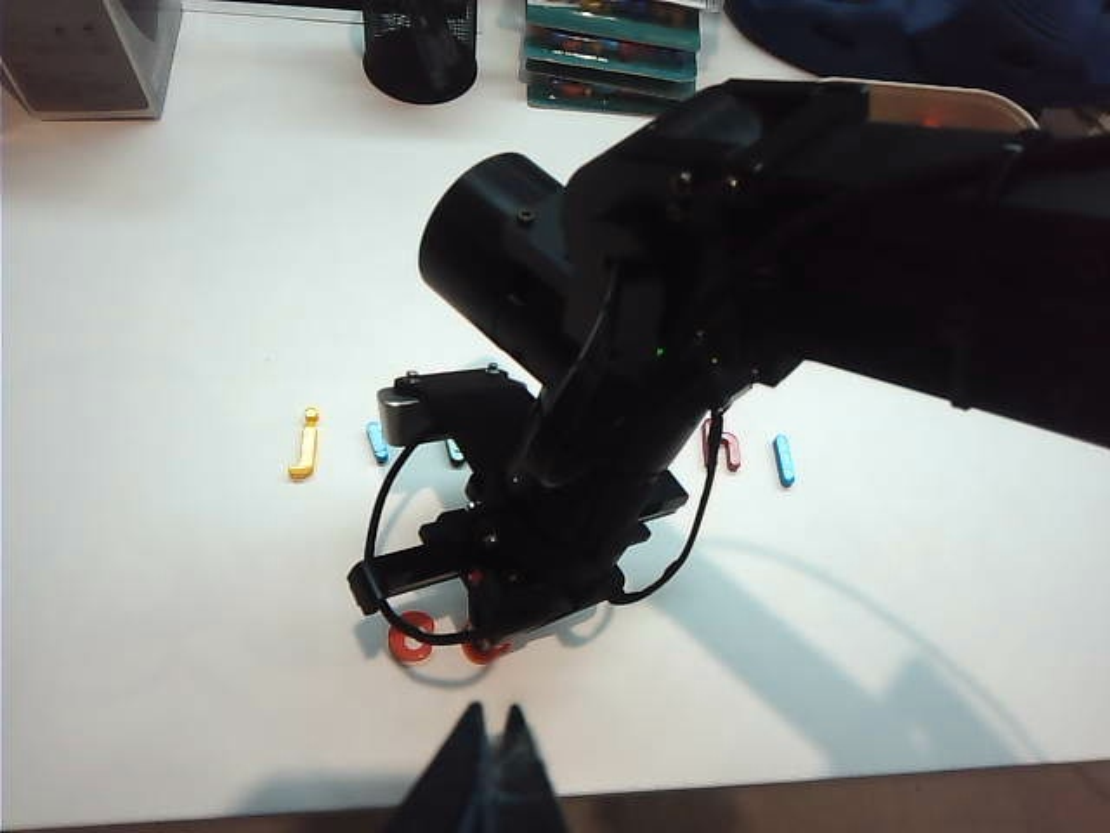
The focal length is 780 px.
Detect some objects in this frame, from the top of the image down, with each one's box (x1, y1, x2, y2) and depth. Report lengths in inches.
black mesh pen holder: [364, 0, 477, 104], 21.9 in
dark blue bag: [725, 0, 1110, 109], 22.8 in

